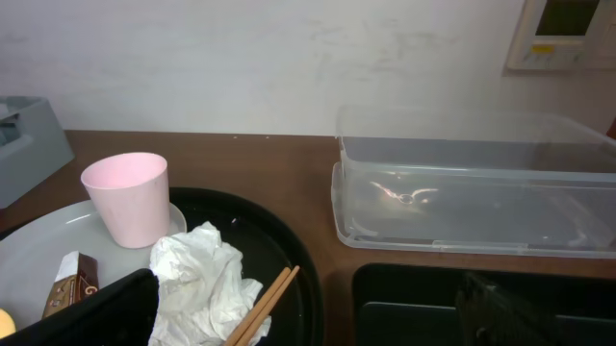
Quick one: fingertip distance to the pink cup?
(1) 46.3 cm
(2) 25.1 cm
(2)
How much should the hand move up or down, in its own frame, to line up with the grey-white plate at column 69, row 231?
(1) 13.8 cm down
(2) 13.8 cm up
(1)
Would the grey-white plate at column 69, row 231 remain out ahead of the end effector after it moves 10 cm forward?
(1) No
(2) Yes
(2)
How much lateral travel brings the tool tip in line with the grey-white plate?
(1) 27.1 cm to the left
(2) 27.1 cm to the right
(1)
